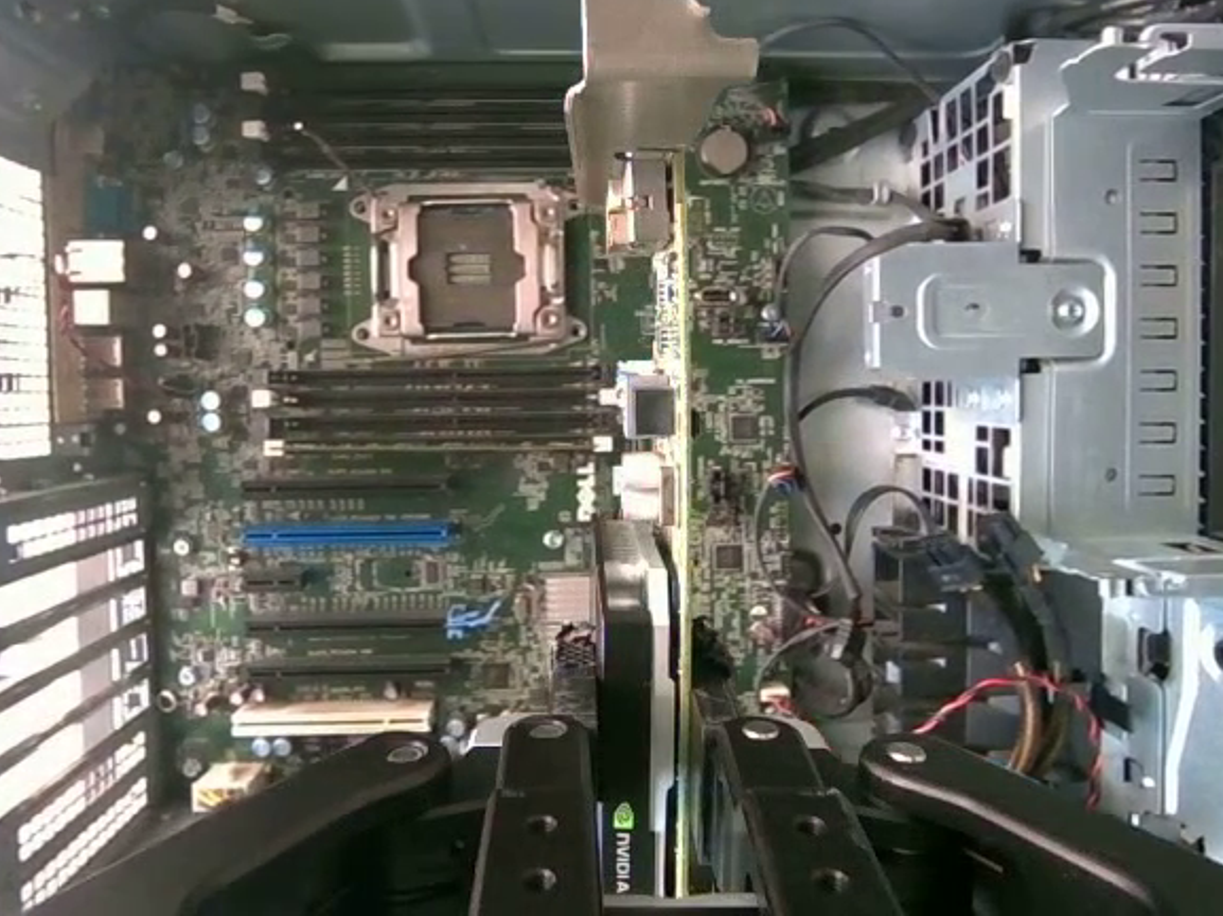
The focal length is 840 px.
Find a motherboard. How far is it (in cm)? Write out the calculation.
Location: (399, 370)
Endpoints: (118, 426), (784, 438)
Apparent size = √((784 - 118)² + (438 - 426)²) = 666 px
Actual size ≈ 29.3 cm
Distance = focal length · actual size / apparent size = 840 · 29.3 / 666 = 37.0 cm
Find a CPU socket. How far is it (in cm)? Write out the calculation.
Location: (469, 268)
Endpoints: (371, 269), (562, 269)
Apparent size = 562 - 371 = 191 px
Actual size ≈ 8.3 cm
Distance = focal length · actual size / apparent size = 840 · 8.3 / 191 = 36.5 cm
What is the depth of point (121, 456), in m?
0.359
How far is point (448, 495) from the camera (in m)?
0.372
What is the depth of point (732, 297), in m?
0.361
